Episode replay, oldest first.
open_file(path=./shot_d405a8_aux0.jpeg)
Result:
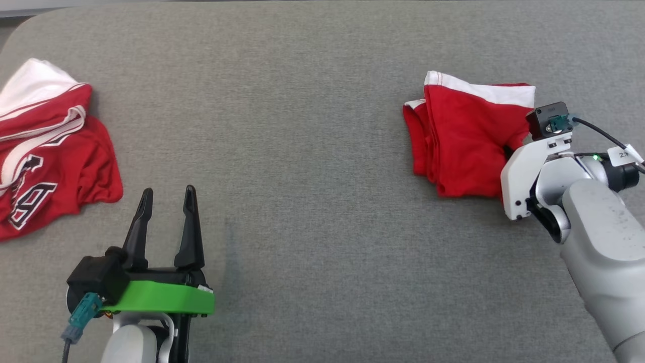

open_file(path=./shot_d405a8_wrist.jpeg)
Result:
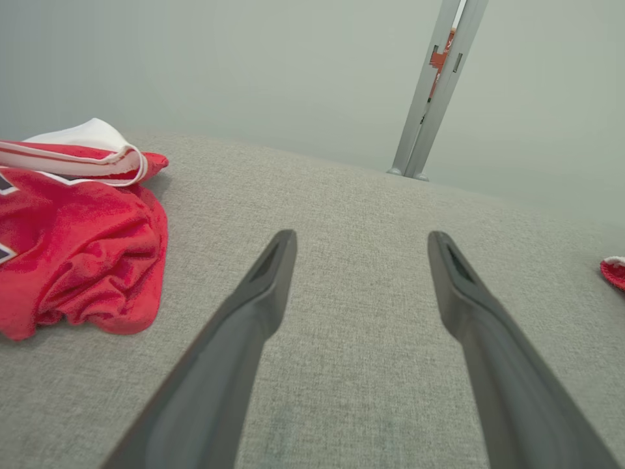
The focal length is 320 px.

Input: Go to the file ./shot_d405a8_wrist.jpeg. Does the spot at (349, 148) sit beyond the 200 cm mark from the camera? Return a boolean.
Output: false
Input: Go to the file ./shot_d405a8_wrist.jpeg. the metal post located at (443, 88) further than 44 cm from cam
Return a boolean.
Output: true
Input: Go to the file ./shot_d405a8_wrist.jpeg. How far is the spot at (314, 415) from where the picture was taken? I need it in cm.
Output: 15.8
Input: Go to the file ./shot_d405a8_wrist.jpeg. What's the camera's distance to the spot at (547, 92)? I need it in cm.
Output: 57.9
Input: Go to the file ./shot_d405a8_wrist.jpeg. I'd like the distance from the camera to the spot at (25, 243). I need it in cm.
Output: 17.8
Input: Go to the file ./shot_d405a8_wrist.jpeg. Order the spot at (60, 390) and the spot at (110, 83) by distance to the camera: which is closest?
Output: spot at (60, 390)
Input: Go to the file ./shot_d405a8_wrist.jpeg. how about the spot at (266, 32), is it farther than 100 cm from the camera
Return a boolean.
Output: false
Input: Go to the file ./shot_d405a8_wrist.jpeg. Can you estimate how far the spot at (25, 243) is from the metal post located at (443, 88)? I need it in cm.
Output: 66.1
